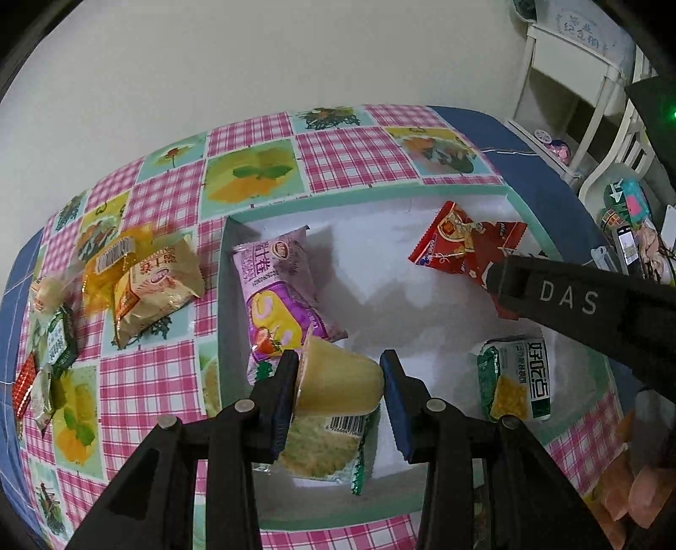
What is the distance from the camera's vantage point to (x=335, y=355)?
10.0cm

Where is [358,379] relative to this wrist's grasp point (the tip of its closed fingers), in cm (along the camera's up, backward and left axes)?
(0.1, 3.4, -0.9)

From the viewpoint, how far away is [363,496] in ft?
0.407

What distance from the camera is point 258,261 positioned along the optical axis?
0.539 feet

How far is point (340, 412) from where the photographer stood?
9.6cm

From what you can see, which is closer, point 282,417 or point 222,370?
point 282,417

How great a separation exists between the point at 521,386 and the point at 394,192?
0.187 m

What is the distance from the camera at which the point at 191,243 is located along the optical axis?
22.6 cm

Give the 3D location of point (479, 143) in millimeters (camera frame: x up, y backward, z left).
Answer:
(231, -314, -224)

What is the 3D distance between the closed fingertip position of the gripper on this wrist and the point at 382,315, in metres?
0.065

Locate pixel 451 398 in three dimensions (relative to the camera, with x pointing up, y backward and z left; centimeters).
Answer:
(-7.3, -15.4, -7.8)

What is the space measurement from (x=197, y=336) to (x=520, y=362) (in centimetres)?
23.5

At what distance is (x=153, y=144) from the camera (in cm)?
29.6

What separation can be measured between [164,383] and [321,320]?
138mm

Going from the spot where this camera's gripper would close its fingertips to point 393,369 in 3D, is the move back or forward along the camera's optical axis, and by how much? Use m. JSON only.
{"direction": "back", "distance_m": 0.032}

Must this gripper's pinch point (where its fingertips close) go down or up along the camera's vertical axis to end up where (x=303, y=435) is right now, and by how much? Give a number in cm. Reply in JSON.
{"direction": "down", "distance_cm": 4.6}

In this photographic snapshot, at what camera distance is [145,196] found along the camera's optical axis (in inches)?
10.18

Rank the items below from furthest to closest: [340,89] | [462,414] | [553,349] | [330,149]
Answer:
[340,89] > [330,149] > [553,349] > [462,414]

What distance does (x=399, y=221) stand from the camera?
226mm

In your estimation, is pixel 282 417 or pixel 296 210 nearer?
pixel 282 417

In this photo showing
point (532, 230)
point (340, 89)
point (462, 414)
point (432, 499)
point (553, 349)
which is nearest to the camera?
point (432, 499)

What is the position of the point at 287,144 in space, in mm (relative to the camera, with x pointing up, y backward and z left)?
(183, -286, 63)

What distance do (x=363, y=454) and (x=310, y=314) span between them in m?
0.093

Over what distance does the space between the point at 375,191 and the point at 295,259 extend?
100mm

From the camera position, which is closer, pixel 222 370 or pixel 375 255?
pixel 222 370

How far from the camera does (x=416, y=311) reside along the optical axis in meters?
0.186
